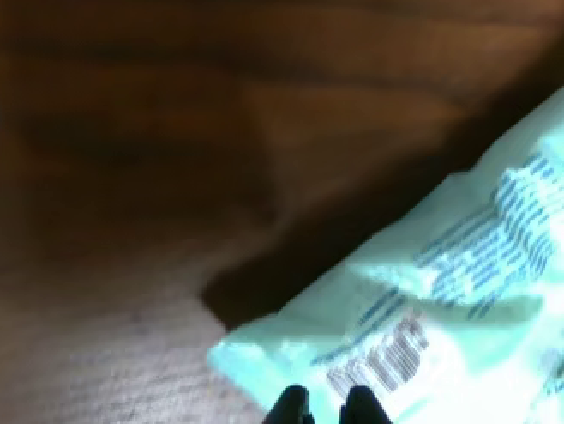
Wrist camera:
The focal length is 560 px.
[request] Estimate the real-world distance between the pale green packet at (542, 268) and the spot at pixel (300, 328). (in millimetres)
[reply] 56 millimetres
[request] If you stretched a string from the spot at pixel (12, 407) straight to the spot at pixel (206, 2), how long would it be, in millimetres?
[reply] 98 millimetres
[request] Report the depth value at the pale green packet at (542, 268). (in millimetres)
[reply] 122 millimetres
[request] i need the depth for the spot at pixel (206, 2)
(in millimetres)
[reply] 121 millimetres
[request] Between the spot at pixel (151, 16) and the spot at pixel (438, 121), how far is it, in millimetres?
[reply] 70 millimetres
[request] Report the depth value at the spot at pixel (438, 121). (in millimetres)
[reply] 135 millimetres
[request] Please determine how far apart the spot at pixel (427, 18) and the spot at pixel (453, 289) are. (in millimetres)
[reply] 64 millimetres
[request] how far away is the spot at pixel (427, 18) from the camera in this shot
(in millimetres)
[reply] 131 millimetres
